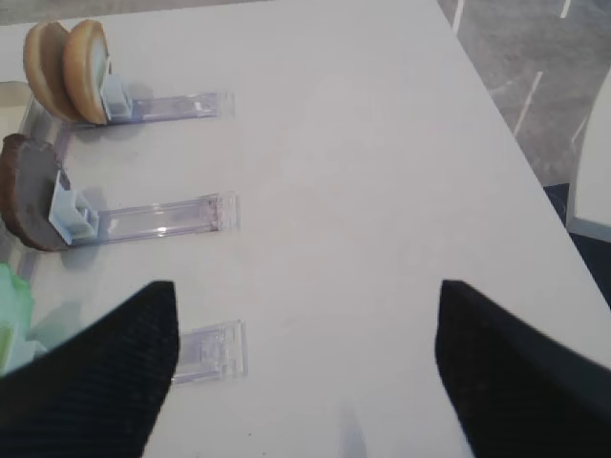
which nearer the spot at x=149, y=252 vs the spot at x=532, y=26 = spot at x=149, y=252
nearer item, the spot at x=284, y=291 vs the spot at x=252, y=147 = spot at x=284, y=291
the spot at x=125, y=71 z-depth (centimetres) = 54.3
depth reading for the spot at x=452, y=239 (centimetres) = 38.5
